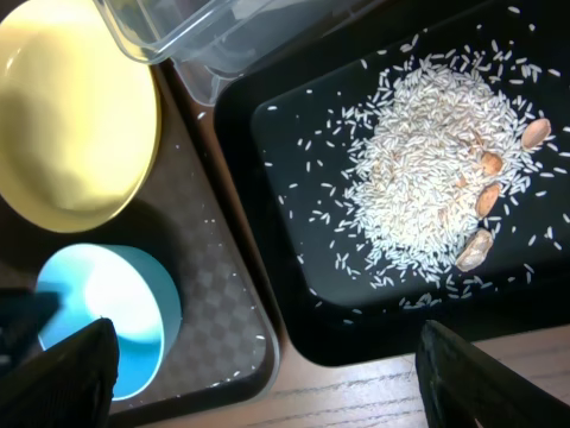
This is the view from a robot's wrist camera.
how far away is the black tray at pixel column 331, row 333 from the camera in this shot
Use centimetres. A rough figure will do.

27 centimetres

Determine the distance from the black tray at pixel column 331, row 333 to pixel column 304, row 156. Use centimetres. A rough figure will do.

12 centimetres

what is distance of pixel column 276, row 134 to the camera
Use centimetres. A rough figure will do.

27 centimetres

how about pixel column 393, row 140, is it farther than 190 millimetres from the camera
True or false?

True

